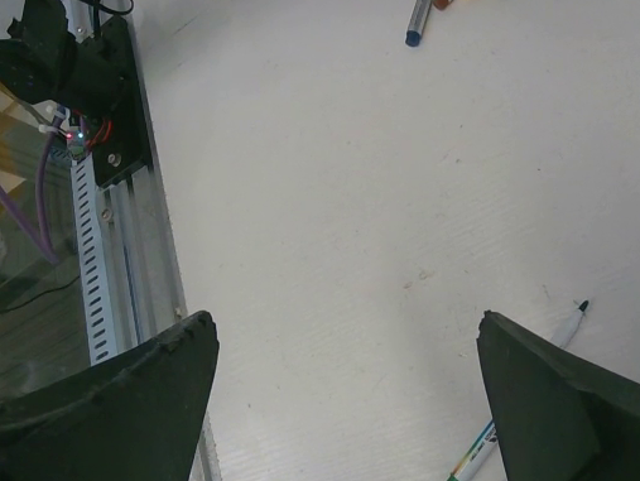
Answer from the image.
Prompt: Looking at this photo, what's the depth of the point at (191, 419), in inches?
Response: 5.0 inches

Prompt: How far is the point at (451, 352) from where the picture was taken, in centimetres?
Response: 30.4 centimetres

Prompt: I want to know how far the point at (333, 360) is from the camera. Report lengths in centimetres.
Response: 34.3 centimetres

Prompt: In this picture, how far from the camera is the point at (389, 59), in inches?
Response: 15.0 inches

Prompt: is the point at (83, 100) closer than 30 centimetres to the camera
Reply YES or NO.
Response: NO

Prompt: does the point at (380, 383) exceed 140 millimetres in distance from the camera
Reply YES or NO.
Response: YES

